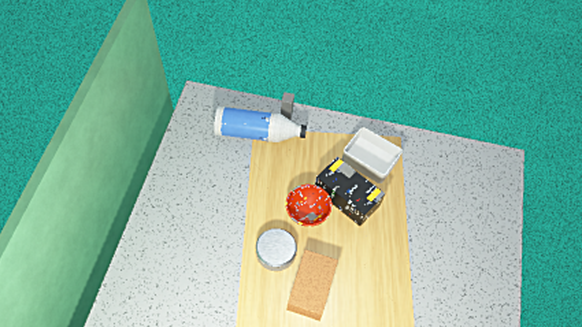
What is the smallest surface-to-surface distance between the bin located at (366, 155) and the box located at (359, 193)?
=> ~3.0 cm.
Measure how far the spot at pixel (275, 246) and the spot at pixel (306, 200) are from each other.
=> ~14.0 cm.
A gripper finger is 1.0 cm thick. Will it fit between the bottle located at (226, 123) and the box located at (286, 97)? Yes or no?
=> Yes.
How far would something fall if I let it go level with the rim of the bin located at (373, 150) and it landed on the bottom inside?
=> ~3.8 cm.
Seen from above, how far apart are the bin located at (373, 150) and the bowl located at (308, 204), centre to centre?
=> ~20.1 cm.
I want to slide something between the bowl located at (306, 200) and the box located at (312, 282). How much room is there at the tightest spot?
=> ~5.5 cm.
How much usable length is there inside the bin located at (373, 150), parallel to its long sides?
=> ~10.4 cm.
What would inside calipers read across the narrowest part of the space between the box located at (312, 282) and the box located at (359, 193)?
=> ~11.0 cm.
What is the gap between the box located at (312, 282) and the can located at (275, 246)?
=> ~1.5 cm.
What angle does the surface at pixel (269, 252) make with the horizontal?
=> ~1 degree.
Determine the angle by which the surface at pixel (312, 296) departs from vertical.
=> ~90 degrees.
